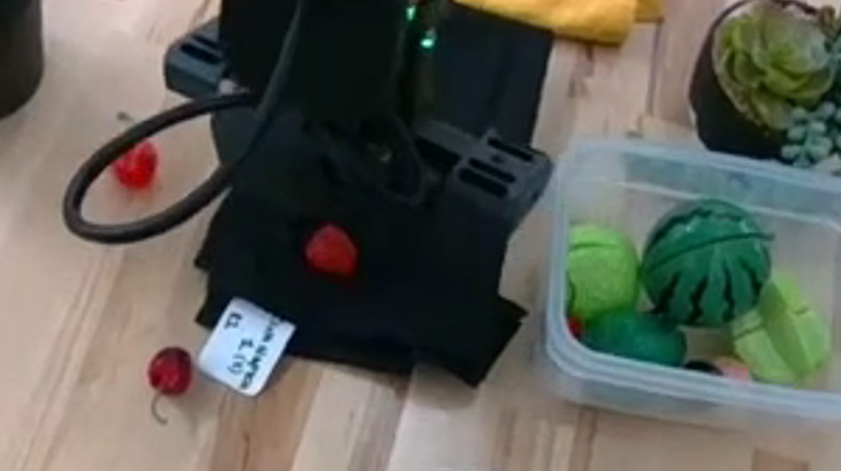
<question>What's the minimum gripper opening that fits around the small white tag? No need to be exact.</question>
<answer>4 centimetres</answer>
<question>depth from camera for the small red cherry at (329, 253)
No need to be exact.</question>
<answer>47 centimetres</answer>
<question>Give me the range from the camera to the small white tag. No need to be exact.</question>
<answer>46 centimetres</answer>
